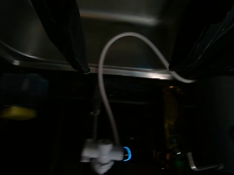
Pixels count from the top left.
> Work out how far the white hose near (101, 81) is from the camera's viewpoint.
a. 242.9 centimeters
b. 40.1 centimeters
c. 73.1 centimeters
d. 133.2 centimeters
b
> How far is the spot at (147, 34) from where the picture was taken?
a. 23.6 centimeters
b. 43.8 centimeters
b
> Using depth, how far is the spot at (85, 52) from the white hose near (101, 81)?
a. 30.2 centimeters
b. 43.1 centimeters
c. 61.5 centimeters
a
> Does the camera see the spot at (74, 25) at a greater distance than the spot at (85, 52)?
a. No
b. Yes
a
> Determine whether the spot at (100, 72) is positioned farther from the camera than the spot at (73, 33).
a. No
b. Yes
b
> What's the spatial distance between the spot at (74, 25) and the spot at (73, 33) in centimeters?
0.4 centimeters
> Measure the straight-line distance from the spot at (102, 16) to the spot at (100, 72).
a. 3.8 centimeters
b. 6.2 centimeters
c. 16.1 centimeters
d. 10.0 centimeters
c
